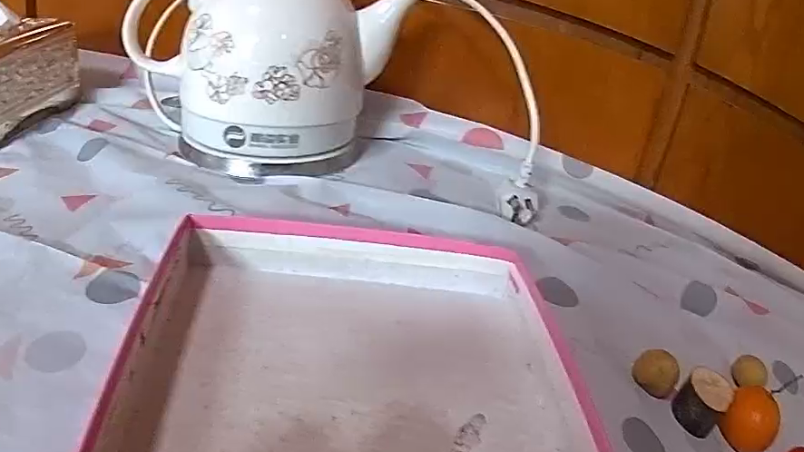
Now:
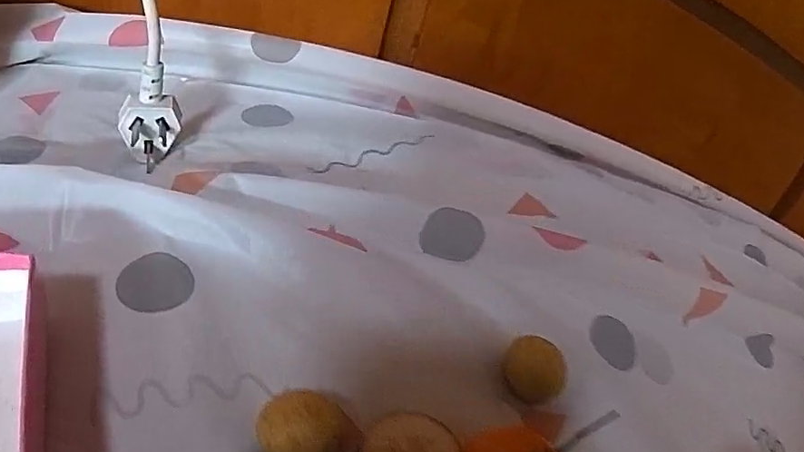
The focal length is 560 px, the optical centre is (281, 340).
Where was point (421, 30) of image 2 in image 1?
[660, 168]
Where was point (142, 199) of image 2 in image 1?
[539, 243]
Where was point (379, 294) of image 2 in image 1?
[668, 322]
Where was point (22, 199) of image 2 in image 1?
[457, 227]
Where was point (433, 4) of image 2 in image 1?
[671, 149]
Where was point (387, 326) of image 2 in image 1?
[675, 339]
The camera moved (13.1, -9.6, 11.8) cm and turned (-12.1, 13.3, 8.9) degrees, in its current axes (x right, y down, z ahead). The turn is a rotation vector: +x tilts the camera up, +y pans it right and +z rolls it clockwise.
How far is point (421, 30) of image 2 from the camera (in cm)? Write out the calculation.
In image 1: (660, 168)
Lens distortion: too large to triangulate
Estimated depth ≈ 32.5 cm
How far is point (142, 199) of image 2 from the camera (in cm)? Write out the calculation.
In image 1: (539, 243)
Lens distortion: too large to triangulate
Estimated depth ≈ 22.3 cm
